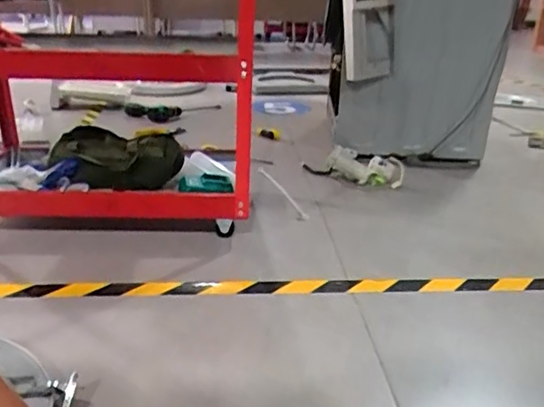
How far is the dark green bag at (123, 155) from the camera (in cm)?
131.5
